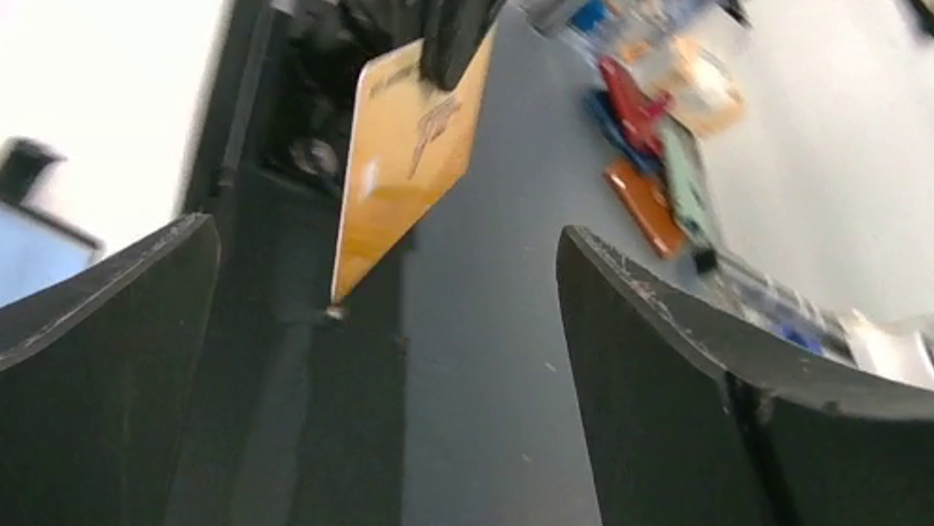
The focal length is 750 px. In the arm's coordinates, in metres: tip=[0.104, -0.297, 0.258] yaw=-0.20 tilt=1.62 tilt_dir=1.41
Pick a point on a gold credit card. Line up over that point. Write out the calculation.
Gold credit card: pixel (415, 129)
Going straight down, the gripper lands at: (25, 519)
Error right in the image: about 0.006 m
Error up in the image: about 0.034 m
Image right, in the arm's axes = (cos(yaw), sin(yaw)) = (cos(-0.20), sin(-0.20)) = (0.980, -0.199)
Image up, in the arm's axes = (-sin(yaw), cos(yaw)) = (0.199, 0.980)
Move = error right * image right + error up * image up = 0.006 * (0.980, -0.199) + 0.034 * (0.199, 0.980) = (0.013, 0.032) m
Goal = tip + move = (0.104, -0.297) + (0.013, 0.032) = (0.117, -0.265) m
Distance to move = sqrt(0.013^2 + 0.032^2) = 0.035 m
Lined up before the move (within 0.02 m)? 0.035 >= 0.02, so no
